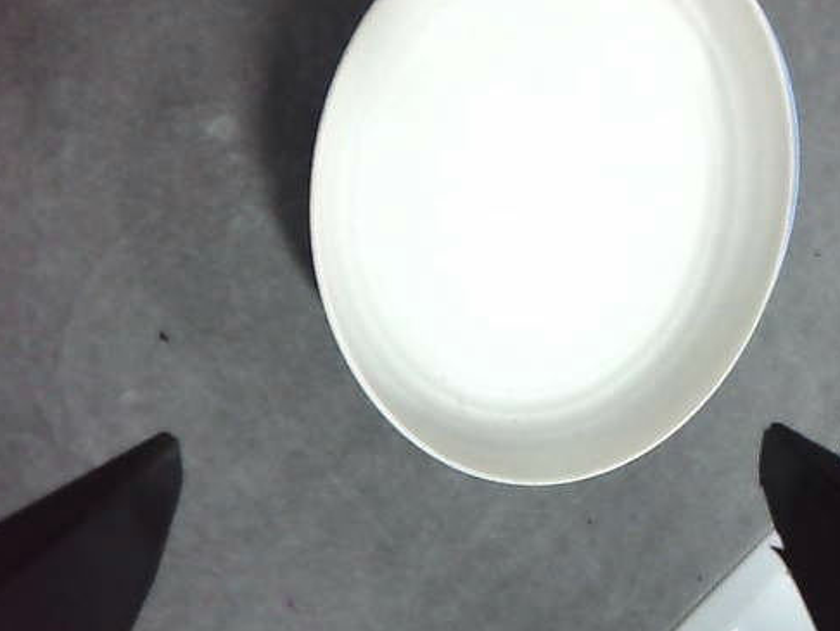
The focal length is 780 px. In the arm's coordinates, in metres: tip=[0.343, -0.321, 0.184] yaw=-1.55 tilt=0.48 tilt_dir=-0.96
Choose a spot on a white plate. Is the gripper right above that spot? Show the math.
White plate: pixel (559, 184)
Where the gripper would land: (294, 305)
Error right in the picture ≈ 0.100 m
Error up in the picture ≈ 0.041 m
Picture right, in the arm's axes = (cos(yaw), sin(yaw)) = (cos(-1.55), sin(-1.55)) = (0.021, -1.000)
Picture up, in the arm's axes = (-sin(yaw), cos(yaw)) = (1.000, 0.021)
Move = error right × picture right + error up × picture up = 0.100 × (0.021, -1.000) + 0.041 × (1.000, 0.021) = (0.043, -0.099) m
Goal = tip + move = (0.343, -0.321) + (0.043, -0.099) = (0.386, -0.420) m
Distance to move = √(0.043² + (-0.099)²) = 0.108 m
Lined up (within 0.02 m)? 0.108 ≥ 0.02, so no
